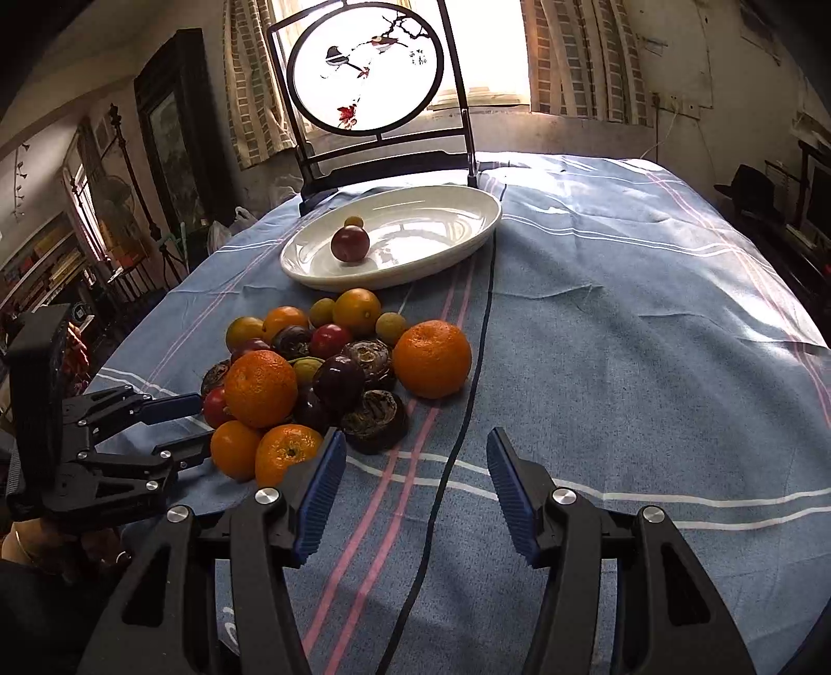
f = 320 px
Question: How far is the plate near 425,228 from me, looking through this camera?
Answer: 36.2cm

Question: How far is the small red tomato near 330,338 from me, looking through this camera?
Answer: 20.9cm

Question: How far is the small orange near 290,444 from me, looking through this camera?
Answer: 14.4cm

Question: How far is the large orange near 431,357 from me, looking through this camera?
Answer: 17.0cm

Question: For a two-finger grasp, how wide is the large orange near 431,357?
Answer: 4.4cm

